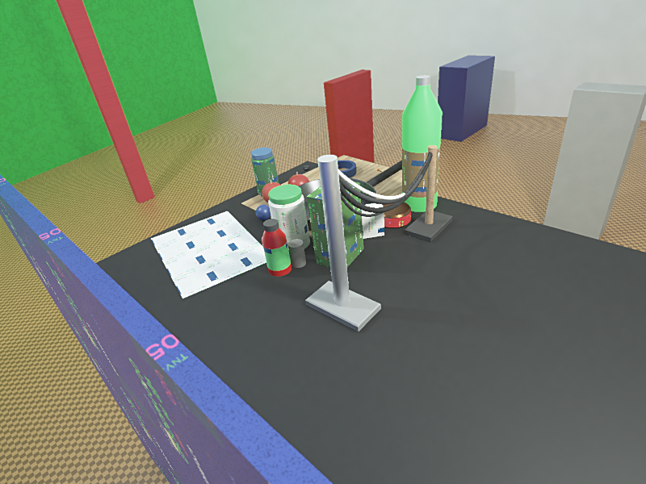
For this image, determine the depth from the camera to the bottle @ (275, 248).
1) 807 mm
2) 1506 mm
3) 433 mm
1)
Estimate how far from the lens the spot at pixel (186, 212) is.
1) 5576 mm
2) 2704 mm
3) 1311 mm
2)
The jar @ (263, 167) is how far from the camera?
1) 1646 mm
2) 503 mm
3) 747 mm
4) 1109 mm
4)
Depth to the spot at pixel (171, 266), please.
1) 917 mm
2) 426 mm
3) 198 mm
1)
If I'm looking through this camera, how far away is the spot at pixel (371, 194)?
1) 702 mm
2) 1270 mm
1)
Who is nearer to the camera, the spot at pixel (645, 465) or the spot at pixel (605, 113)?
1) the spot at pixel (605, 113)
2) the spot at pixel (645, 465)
2)
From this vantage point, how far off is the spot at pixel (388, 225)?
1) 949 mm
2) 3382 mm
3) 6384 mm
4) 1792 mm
1)
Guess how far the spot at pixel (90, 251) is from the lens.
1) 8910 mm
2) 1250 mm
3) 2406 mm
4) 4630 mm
3)
